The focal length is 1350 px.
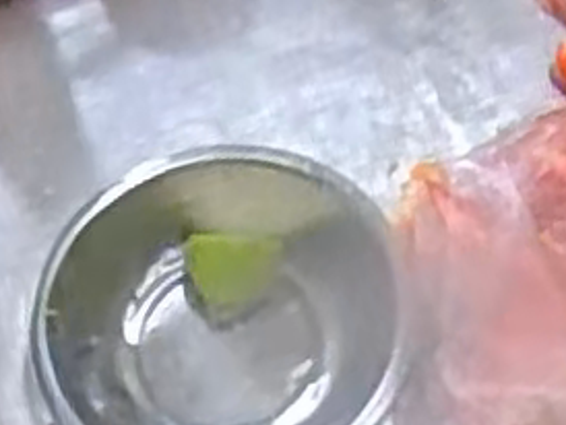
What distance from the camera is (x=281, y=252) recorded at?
0.644 m

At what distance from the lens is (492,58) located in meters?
0.700

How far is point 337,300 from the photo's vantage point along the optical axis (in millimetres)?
635

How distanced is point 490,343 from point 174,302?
0.150 metres

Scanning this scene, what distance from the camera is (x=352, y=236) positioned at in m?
0.641

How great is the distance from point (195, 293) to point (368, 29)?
0.178m

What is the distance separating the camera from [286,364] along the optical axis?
627mm

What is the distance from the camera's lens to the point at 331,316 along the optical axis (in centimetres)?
63.2

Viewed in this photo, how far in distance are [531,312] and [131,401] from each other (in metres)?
0.188

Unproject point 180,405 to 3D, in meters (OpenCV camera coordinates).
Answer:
(-0.047, 0.088, 0.624)

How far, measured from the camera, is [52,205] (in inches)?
26.60

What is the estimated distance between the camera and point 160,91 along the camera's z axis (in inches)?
27.64

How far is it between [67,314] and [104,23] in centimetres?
17.5

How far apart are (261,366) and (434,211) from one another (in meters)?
0.108

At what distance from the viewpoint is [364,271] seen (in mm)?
636

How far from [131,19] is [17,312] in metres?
0.173

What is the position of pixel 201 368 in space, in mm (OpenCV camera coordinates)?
(-38, 72, 633)

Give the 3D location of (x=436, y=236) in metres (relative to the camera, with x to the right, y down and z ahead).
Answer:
(0.071, 0.011, 0.625)
